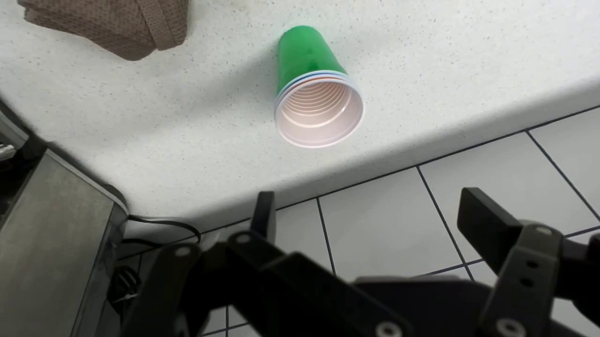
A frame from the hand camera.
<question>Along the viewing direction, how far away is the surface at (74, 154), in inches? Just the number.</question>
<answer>20.6</answer>
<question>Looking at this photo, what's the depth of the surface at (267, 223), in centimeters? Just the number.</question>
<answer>12.9</answer>
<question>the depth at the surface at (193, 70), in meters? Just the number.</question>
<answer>0.436</answer>
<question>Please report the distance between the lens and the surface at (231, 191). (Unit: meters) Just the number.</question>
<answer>0.648</answer>
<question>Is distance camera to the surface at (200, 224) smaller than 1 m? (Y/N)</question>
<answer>Y</answer>
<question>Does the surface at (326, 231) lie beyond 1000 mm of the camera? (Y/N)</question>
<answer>N</answer>
